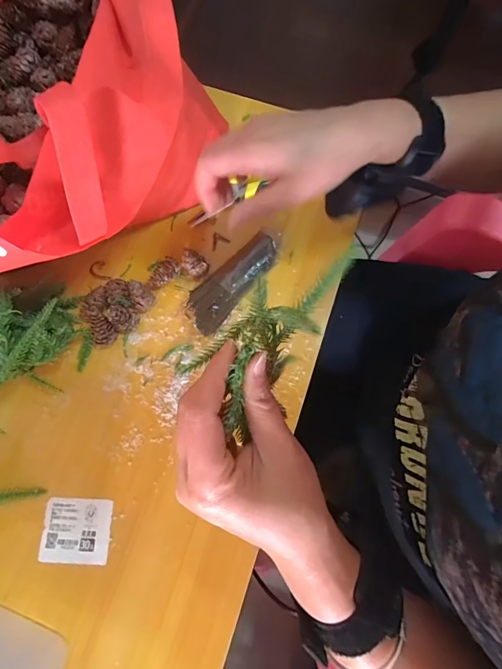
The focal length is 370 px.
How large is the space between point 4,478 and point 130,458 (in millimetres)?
118

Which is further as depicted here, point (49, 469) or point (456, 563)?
point (49, 469)

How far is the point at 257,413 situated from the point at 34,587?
0.939 feet

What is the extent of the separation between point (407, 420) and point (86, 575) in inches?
11.76

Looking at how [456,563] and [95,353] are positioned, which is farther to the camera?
[95,353]

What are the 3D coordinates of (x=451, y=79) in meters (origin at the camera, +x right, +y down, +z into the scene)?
(0.297, -0.382, 0.514)

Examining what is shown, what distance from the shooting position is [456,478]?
22.0 centimetres

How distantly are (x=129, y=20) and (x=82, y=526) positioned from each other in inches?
17.07

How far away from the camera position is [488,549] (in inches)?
7.76

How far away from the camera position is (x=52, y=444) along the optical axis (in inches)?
14.04

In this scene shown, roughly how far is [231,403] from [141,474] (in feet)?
0.659

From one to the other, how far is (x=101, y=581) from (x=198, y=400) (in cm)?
25.1

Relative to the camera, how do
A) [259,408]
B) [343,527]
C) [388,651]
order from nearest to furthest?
1. [259,408]
2. [388,651]
3. [343,527]

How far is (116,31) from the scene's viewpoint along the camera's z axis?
0.870ft

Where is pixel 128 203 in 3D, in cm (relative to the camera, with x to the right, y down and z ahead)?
(-10.2, -11.0, 28.8)

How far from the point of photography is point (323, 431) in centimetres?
43.7

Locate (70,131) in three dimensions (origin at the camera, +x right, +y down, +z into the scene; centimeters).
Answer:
(-10.9, -12.2, 20.0)

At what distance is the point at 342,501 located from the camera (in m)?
0.424

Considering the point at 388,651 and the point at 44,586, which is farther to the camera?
the point at 44,586

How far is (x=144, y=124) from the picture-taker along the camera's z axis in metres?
0.262

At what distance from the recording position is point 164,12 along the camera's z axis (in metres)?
0.267

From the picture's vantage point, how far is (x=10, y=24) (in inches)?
12.33

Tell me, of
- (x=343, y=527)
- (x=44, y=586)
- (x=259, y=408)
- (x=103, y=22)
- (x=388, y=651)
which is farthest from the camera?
(x=343, y=527)
